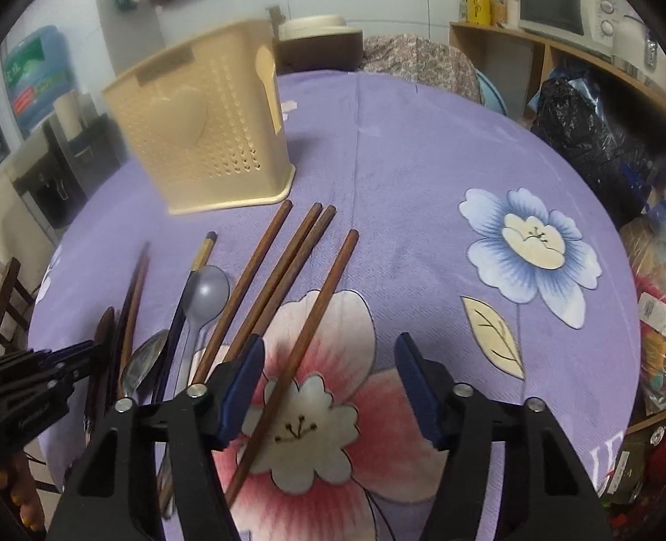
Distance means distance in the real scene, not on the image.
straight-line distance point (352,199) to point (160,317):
175 mm
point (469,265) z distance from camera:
162 mm
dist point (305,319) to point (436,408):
96 mm
